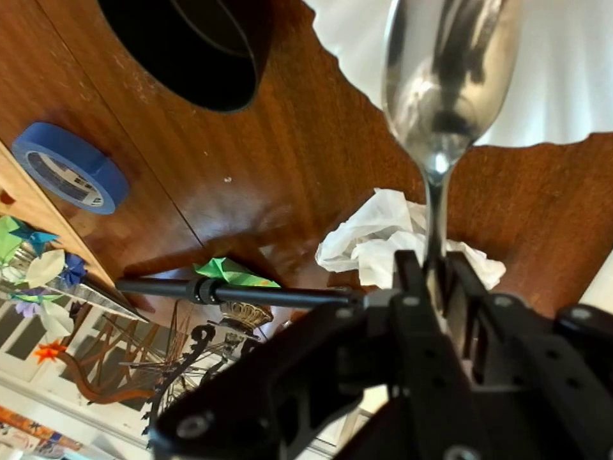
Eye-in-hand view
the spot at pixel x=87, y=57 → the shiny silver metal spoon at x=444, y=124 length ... 29.8 cm
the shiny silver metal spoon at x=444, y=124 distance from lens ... 13.5 cm
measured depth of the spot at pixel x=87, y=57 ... 34.3 cm
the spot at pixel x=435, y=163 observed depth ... 14.2 cm
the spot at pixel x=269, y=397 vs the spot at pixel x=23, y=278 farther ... The spot at pixel x=23, y=278
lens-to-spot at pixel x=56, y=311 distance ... 80.0 cm
